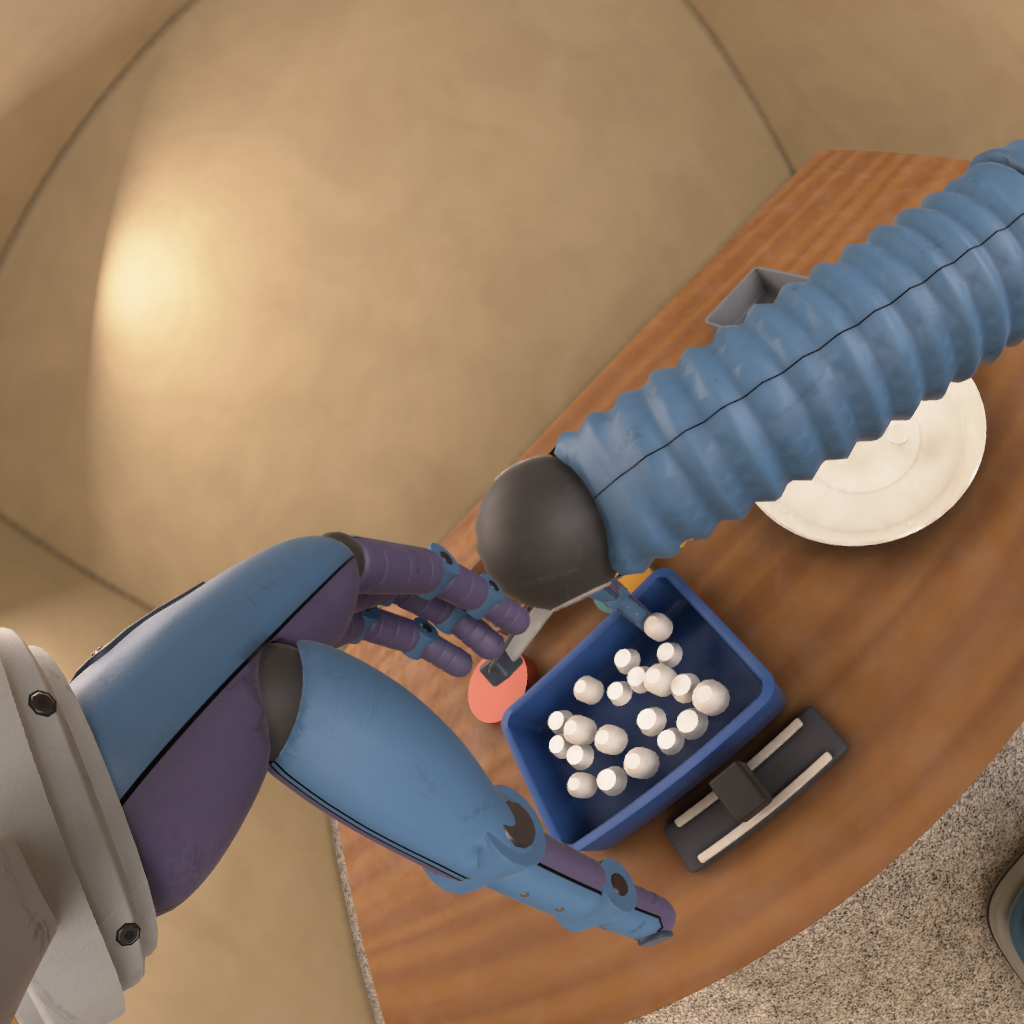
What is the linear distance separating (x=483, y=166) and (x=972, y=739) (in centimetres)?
202.5

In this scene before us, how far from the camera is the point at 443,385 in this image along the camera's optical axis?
1967 mm

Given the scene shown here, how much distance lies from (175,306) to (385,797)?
197.2cm

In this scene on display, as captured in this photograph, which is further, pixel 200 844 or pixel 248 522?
pixel 248 522

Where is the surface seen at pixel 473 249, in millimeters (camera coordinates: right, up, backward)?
(-146, 997, -1727)

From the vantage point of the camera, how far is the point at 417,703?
90mm

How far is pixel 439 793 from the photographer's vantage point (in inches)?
3.17

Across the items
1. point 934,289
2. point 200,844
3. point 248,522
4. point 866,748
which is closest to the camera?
point 200,844

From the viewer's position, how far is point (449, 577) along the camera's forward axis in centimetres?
18.2

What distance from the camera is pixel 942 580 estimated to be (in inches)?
11.79

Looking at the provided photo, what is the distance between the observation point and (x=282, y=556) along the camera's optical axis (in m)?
0.104

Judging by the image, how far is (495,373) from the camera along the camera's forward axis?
6.619ft

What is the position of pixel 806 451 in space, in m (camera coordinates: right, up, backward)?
(0.126, 0.026, -0.189)

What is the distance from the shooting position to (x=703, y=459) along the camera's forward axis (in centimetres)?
20.0

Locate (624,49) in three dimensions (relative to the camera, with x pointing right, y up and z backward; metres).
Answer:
(0.468, 1.925, -1.424)

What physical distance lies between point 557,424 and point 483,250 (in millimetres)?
1303

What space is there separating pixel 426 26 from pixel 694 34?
4.032ft

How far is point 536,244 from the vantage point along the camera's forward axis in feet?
5.881

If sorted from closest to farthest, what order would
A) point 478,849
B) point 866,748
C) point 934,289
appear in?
1. point 478,849
2. point 934,289
3. point 866,748

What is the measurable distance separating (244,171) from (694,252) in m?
1.921

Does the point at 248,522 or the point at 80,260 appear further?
the point at 248,522

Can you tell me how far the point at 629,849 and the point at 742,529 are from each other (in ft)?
1.063
